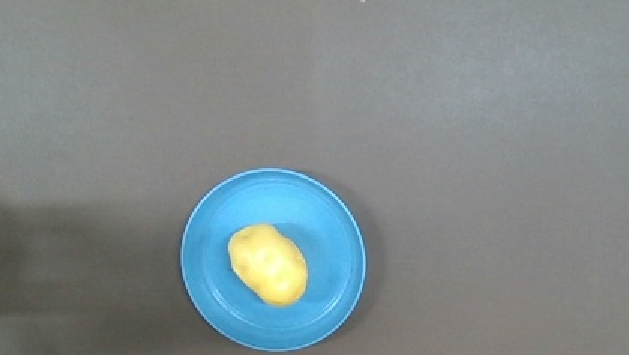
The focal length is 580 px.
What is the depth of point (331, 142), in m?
0.608
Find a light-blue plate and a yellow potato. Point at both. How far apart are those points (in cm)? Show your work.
Light-blue plate: pixel (290, 200), depth ~ 61.4 cm
Yellow potato: pixel (266, 257), depth ~ 57.2 cm
Gap across the image ~ 6.3 cm
Depth gap = 61.4 - 57.2 = 4.2 cm
Total distance = sqrt(gap across the image**2 + depth gap**2) = sqrt(6.3**2 + 4.2**2) = 7.6 cm
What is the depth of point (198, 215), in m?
0.611
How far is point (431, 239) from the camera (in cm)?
62.3
